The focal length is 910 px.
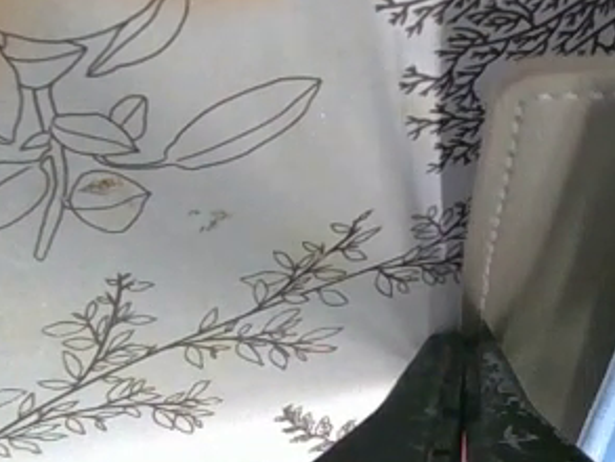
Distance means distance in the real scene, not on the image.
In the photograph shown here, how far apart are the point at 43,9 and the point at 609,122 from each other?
69 millimetres

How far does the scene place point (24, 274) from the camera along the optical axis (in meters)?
0.12

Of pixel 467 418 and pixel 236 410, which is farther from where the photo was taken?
pixel 236 410

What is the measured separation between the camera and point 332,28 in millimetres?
106

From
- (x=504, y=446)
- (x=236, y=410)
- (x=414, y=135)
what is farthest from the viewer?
(x=236, y=410)

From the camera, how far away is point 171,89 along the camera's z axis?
0.11 meters

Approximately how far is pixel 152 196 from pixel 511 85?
0.05 m

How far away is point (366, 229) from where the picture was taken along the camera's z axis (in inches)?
5.03

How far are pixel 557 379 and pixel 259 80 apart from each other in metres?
0.07

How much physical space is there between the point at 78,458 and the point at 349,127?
2.72 inches

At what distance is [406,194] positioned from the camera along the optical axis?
0.410 ft

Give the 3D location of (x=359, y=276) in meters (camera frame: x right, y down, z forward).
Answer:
(0.008, 0.007, 0.133)

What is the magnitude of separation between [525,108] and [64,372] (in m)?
0.07

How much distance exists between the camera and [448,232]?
13.1 centimetres

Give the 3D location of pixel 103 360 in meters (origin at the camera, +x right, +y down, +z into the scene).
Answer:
(-0.028, 0.018, 0.133)

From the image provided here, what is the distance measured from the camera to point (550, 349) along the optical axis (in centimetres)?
14.3

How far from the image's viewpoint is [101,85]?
4.14 inches

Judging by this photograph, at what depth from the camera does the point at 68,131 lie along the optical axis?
0.11 metres

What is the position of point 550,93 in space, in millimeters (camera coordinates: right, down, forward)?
(32, -18, 114)

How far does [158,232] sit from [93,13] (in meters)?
0.03

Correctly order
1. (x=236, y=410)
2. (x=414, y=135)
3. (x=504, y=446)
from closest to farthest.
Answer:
1. (x=504, y=446)
2. (x=414, y=135)
3. (x=236, y=410)
